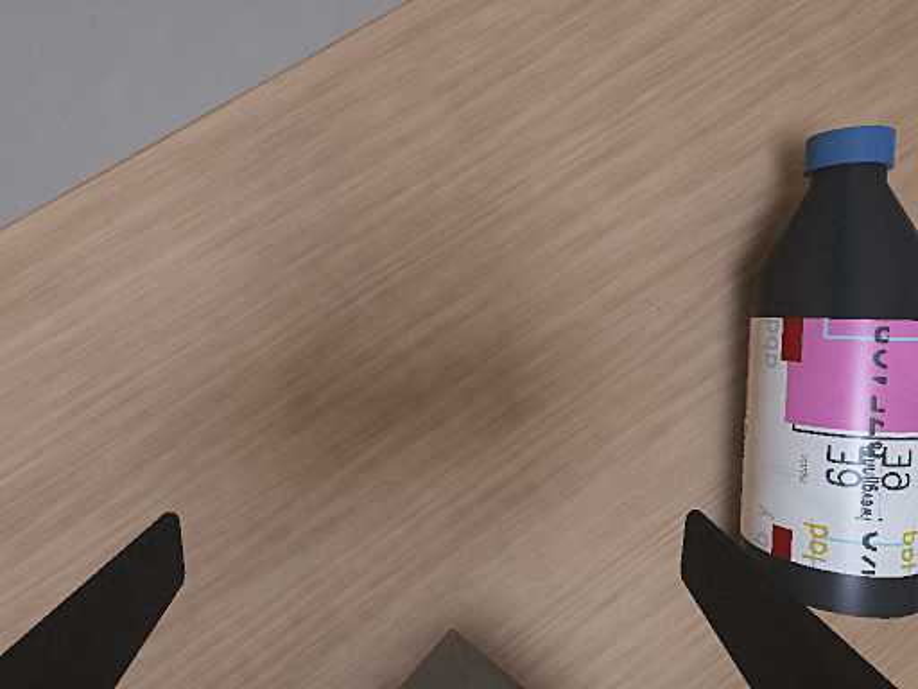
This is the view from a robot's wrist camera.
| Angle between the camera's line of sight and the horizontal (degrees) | 80 |
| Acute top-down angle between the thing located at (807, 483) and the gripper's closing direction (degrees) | 89 |
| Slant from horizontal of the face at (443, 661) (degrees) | 90 |
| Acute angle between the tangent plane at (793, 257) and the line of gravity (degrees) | 12 |
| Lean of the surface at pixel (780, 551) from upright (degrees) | 20 |
